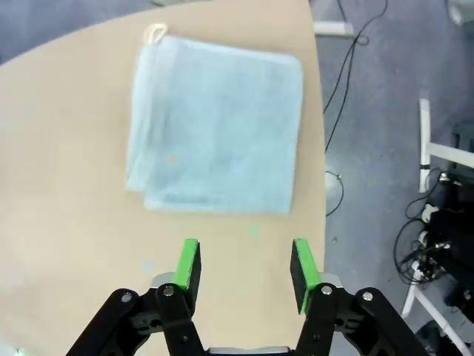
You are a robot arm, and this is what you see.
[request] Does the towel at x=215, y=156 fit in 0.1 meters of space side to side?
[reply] no
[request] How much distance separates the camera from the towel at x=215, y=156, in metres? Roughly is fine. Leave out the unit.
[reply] 0.28
